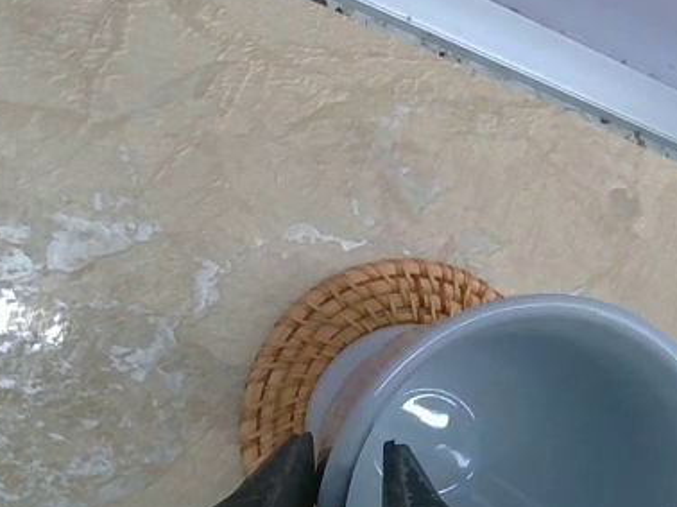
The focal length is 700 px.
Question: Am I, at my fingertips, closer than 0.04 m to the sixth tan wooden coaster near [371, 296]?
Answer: no

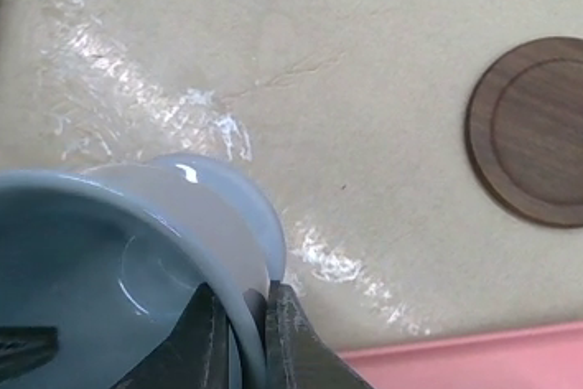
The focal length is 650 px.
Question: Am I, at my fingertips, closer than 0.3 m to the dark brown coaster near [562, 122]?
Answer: yes

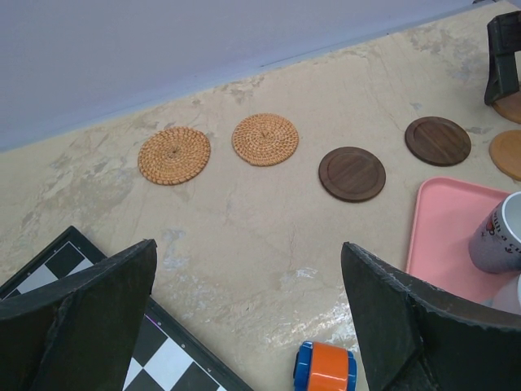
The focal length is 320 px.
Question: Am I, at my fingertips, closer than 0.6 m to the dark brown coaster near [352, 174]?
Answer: yes

